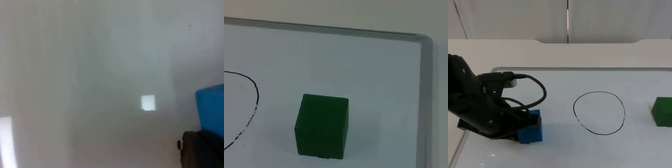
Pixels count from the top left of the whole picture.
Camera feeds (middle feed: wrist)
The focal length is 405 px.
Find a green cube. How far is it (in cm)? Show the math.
Pixel: (321, 127)
Endpoints: (318, 156), (324, 96)
Span in pixels = √((324 - 318)² + (156 - 96)²) = 60 px
Real span ≈ 6.7 cm
Depth = focal length × real span / span in pixels = 405 × 6.7 / 60 = 45.2 cm
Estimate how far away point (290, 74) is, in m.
0.529
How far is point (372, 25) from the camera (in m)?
0.604
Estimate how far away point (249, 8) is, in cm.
62.8
